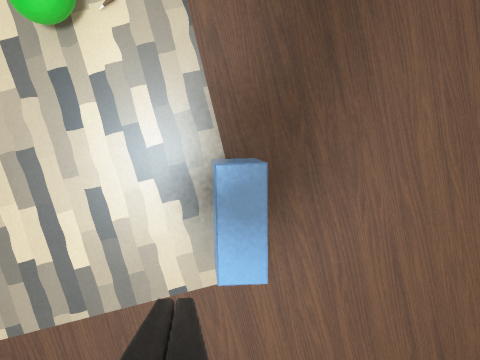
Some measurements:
(1) How far does the hand need to go straight ahead to be even with the block? In m, please. Just the number.
Solution: 0.165
(2) Still short of the point at 459,182 after the jaws advance 0.1 meters straight ahead?
Solution: yes
(3) From the wrist cam's point of view, where is the point at 459,182 relative to the gripper's aim, horizontally and vertically? In m, please.
Solution: right: 0.279 / up: 0.012
(4) Moving forward 0.43 meters along where it's aimed, does the hand stay short of the point at 386,270?
Solution: no
(5) Horizontal alignment with the block requires moving which way, left or right?
Solution: right
